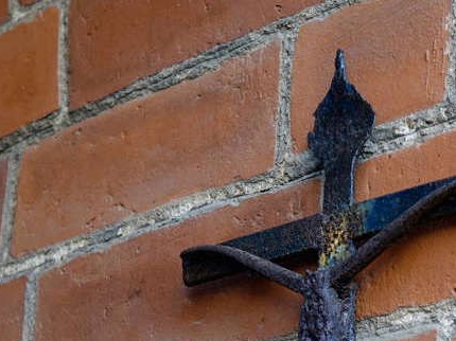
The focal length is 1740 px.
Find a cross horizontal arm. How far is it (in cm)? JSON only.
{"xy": [369, 220], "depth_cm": 89.6}
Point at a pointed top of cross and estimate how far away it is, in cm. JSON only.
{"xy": [340, 121], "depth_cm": 93.1}
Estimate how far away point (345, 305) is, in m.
0.90
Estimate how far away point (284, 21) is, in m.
0.99
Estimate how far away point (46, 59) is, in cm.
112.5
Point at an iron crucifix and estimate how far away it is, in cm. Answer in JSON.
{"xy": [334, 313], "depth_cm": 89.5}
